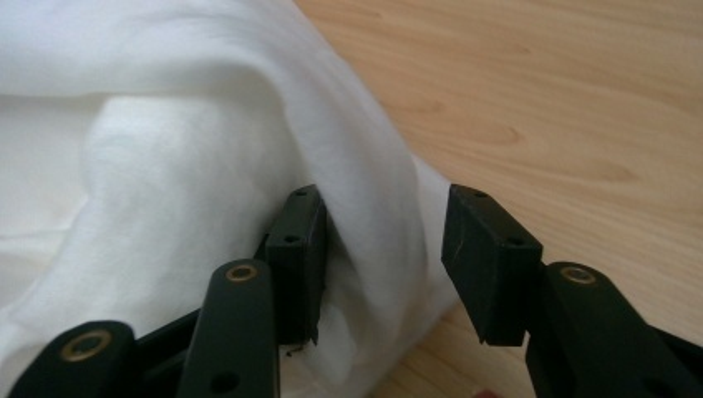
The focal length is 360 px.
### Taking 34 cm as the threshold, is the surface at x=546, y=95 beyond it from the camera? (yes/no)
No.

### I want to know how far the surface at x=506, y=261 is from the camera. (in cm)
Roughly 7.1 cm from the viewpoint.

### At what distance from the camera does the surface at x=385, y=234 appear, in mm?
That's 106 mm.

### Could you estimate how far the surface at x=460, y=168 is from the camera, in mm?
About 173 mm from the camera.

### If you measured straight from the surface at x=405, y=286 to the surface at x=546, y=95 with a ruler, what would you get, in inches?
Estimated: 5.5 in.

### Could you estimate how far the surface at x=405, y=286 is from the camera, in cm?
The surface at x=405, y=286 sits about 11.3 cm away.

